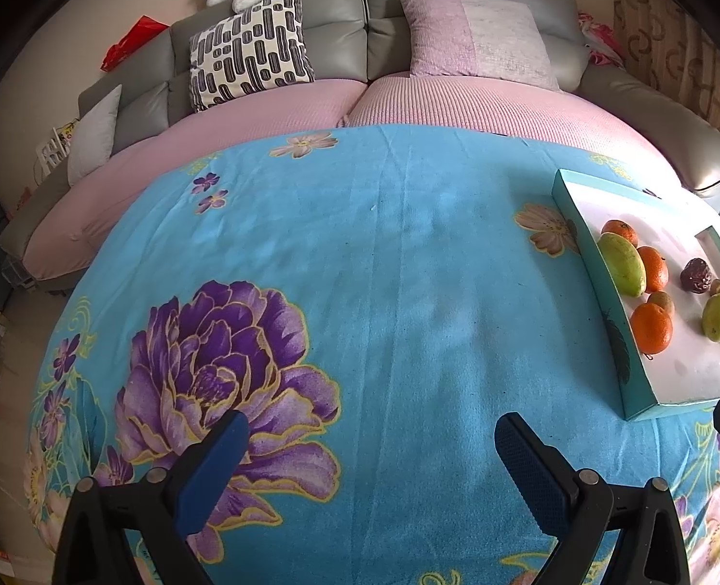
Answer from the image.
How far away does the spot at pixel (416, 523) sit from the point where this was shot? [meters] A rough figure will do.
0.10 m

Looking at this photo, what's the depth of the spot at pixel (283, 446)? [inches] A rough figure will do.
5 in

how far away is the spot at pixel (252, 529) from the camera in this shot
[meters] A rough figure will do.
0.11 m

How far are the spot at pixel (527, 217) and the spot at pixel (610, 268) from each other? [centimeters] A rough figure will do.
9 cm

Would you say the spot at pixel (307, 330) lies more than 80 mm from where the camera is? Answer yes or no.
Yes

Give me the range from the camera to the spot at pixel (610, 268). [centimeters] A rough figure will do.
15 cm

